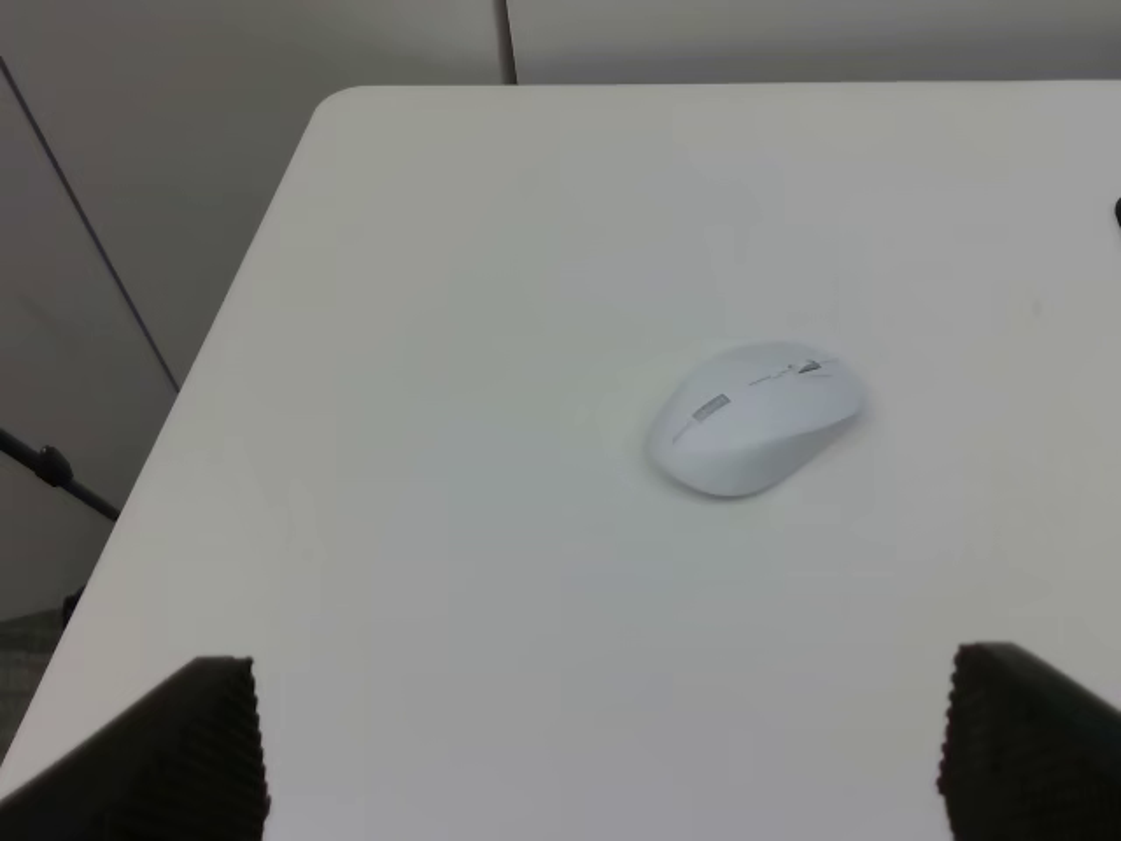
Estimate the mouse located at column 759, row 416's real width, not how big it looks in the image. about 6.4 cm
